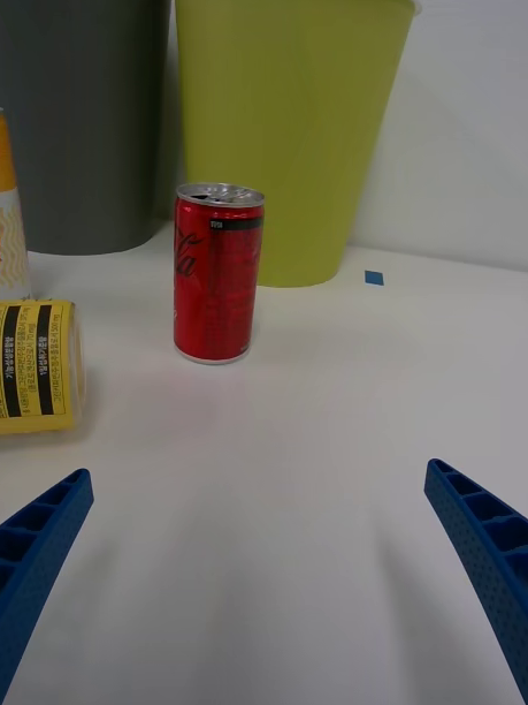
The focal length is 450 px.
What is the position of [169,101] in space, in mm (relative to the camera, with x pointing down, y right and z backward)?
(-266, -100, -472)

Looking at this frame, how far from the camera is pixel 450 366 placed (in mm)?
329

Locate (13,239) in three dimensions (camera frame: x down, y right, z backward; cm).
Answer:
(-7.5, -16.5, -29.2)

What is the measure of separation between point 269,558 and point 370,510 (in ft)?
0.179

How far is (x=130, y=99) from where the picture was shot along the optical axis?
38.4cm

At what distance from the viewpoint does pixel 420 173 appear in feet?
1.676

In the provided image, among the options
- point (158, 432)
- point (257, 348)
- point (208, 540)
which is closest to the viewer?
point (208, 540)

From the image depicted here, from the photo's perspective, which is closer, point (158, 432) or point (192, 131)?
point (158, 432)

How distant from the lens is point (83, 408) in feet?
0.802

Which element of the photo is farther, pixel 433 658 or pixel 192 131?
pixel 192 131

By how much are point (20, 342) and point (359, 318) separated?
26.9 cm

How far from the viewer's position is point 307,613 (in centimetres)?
16.3

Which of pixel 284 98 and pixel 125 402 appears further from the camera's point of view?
pixel 284 98

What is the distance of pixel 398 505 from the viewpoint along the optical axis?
0.695 feet

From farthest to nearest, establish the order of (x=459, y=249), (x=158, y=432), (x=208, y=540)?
1. (x=459, y=249)
2. (x=158, y=432)
3. (x=208, y=540)

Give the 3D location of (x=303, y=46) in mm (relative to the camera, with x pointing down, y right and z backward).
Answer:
(-213, 27, -309)

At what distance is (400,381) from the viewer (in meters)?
0.304

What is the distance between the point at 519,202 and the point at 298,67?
335mm

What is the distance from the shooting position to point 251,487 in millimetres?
210

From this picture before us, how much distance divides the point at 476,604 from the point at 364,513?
0.054 m

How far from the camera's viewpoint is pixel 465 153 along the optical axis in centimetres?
49.4

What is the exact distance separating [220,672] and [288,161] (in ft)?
1.094

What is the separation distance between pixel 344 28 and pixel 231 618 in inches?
14.00
